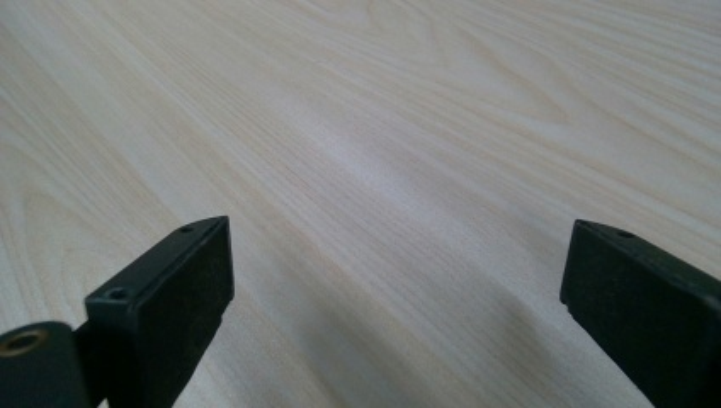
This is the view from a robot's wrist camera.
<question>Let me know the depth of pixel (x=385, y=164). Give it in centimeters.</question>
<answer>14.5 cm</answer>
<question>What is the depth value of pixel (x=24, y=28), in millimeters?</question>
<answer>214 mm</answer>
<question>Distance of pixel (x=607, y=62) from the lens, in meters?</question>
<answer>0.158 m</answer>
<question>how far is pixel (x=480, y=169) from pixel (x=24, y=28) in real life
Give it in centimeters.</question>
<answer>26.7 cm</answer>
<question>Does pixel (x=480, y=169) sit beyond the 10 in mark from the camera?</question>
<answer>No</answer>
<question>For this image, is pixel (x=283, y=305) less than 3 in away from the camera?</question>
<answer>No</answer>
